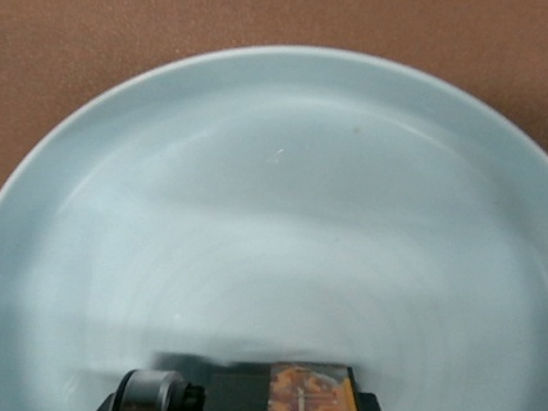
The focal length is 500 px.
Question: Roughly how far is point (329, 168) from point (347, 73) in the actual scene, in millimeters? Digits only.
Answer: 26

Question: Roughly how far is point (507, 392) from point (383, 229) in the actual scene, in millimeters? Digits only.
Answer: 63

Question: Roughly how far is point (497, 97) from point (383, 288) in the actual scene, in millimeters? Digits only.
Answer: 60

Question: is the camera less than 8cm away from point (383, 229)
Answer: No.

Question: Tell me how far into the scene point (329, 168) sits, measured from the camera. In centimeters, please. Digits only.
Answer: 13.7

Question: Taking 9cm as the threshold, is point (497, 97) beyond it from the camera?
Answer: Yes.

